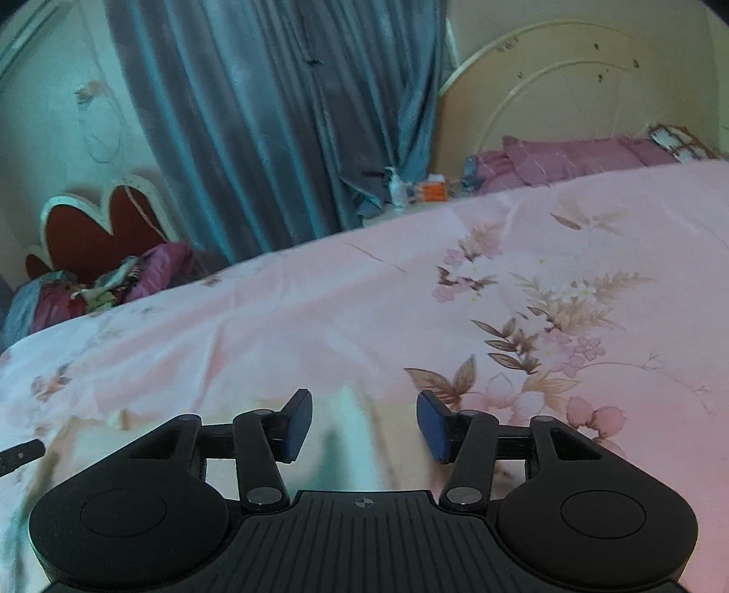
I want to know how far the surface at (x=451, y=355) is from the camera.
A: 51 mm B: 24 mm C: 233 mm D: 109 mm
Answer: C
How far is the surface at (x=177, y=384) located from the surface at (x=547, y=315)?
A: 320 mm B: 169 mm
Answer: A
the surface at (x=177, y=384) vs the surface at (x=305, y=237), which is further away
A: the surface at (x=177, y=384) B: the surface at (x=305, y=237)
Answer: B
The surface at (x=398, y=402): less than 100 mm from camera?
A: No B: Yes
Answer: A
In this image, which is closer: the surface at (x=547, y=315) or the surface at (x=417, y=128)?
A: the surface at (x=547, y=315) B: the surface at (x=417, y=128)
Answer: A
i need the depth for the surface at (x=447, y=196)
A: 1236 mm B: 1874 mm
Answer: A
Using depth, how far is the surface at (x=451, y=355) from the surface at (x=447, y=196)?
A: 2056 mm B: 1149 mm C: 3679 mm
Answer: B
